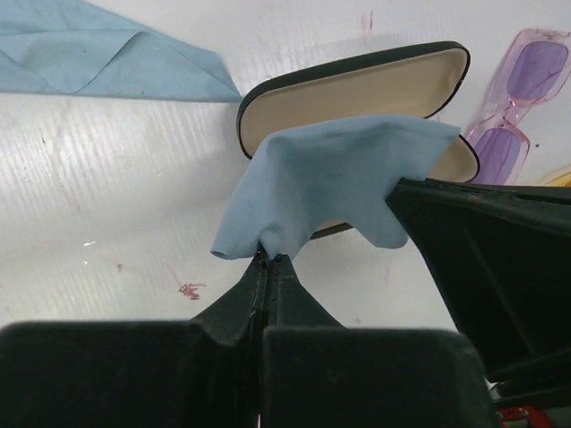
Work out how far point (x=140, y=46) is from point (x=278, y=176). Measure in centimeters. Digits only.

13.2

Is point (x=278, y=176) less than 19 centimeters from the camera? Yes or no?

yes

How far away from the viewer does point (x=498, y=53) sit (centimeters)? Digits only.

27.8

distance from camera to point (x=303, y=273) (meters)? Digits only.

0.270

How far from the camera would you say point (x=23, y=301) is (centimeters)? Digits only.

22.2

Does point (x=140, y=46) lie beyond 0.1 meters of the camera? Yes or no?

yes

